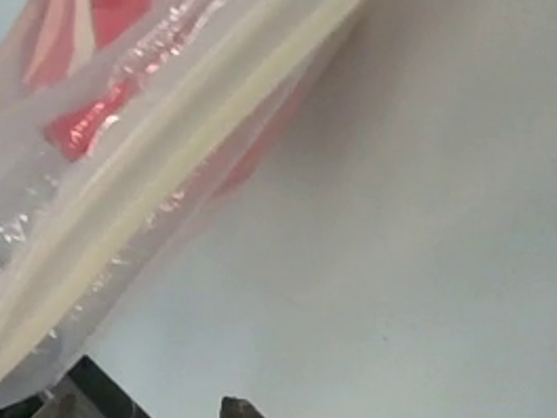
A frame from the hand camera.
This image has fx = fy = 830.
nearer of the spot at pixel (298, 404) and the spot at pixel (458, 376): the spot at pixel (458, 376)
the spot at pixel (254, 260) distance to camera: 0.328 metres
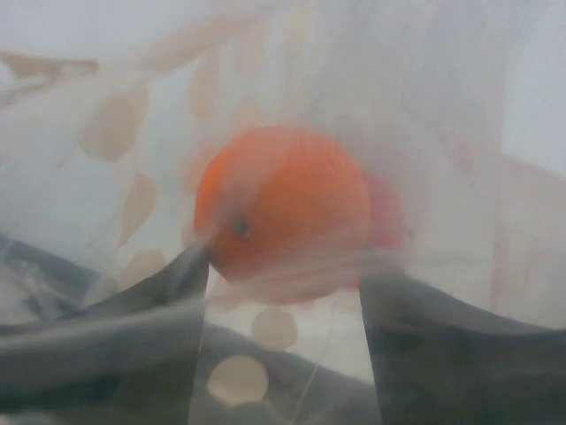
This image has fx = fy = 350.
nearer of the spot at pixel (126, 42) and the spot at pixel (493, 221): the spot at pixel (493, 221)
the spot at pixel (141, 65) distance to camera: 0.348 metres
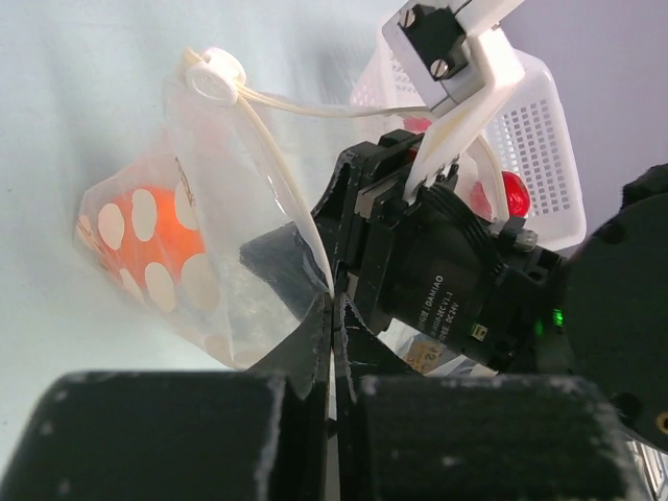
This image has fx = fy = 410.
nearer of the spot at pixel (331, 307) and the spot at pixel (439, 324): the spot at pixel (331, 307)
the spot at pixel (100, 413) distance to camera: 0.033 metres
